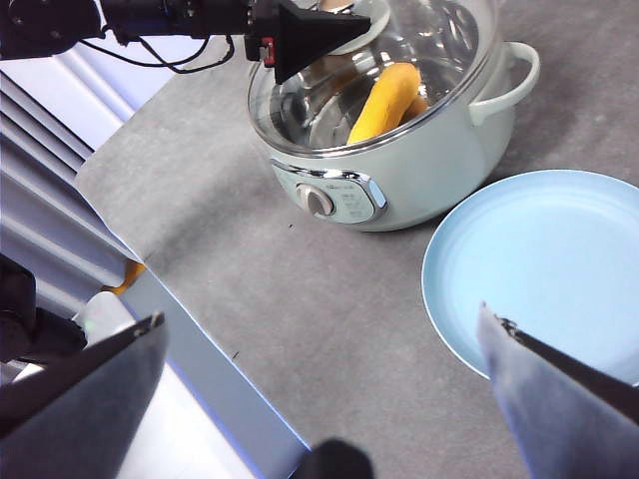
### If an object sitting exactly at the photo's centre swapped places with the plate near (540, 244), which way would that object move, left or right? Format: JSON
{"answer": "right"}

### Is the right half of the image free of the part of the plate near (540, 244)? Format: JSON
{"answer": "no"}

